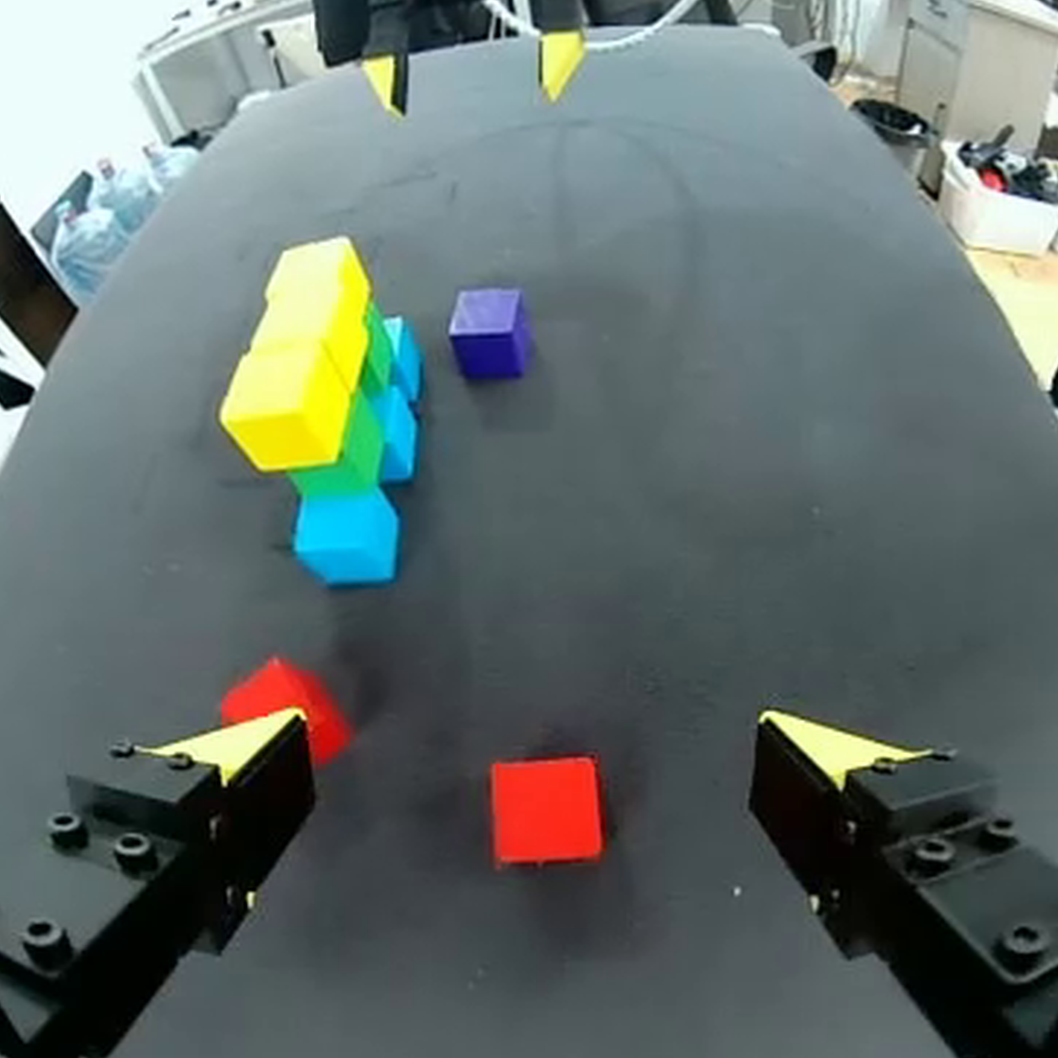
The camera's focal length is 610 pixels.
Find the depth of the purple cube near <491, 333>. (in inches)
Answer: Close to 10in.
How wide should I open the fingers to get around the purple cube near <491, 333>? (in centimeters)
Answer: My estimate is 4cm.
